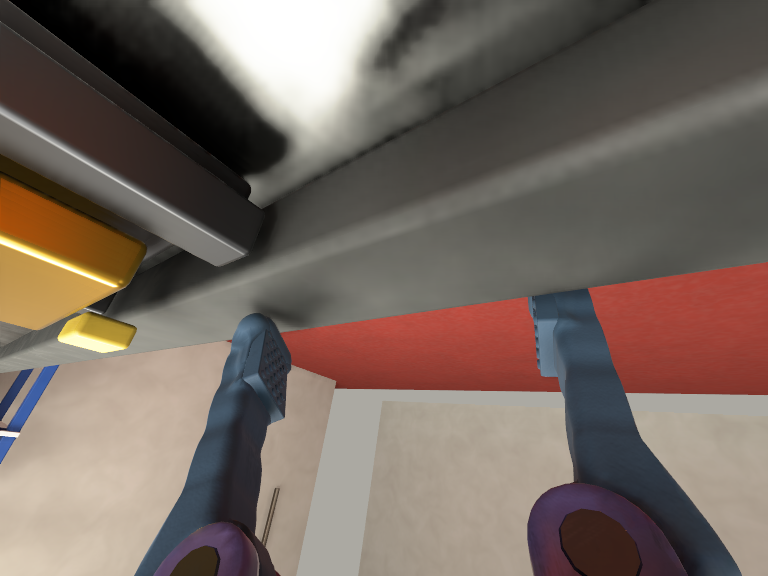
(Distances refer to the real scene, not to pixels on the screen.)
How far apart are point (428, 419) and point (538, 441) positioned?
6.274 feet

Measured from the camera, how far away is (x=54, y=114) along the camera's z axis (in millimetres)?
69

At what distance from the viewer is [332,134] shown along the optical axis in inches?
3.83

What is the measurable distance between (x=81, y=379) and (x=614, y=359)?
15.808ft

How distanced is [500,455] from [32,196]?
600.4cm

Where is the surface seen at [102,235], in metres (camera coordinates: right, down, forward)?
(-0.076, -0.014, 0.088)

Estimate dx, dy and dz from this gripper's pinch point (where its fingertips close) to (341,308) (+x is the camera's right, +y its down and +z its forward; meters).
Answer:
(-0.022, -0.002, -0.010)

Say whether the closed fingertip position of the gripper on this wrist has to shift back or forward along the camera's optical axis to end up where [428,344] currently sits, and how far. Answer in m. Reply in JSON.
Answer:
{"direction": "forward", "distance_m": 3.020}

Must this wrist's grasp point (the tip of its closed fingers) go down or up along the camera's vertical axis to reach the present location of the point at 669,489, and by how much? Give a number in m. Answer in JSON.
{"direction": "down", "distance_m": 0.021}

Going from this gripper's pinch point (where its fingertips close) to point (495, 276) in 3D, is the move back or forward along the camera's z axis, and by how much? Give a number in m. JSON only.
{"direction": "back", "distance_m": 0.047}

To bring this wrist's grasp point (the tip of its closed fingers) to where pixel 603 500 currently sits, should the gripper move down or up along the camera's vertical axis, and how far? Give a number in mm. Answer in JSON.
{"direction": "down", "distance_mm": 22}

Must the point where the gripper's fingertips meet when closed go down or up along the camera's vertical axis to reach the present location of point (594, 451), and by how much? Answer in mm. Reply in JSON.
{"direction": "down", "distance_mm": 19}

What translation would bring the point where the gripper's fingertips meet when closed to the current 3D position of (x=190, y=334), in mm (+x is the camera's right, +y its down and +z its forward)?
(-121, 18, 60)

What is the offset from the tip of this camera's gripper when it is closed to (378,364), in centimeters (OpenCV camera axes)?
(-7.6, 96.2, 400.8)

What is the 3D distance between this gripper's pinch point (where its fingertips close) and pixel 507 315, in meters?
2.37

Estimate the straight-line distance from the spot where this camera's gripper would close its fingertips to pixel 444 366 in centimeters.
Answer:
381.8

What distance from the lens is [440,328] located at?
8.982 feet

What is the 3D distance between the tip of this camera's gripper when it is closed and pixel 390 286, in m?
0.03

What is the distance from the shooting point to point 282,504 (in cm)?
443.4

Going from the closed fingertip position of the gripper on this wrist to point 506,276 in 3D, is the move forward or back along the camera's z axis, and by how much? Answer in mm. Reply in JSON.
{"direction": "back", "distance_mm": 47}
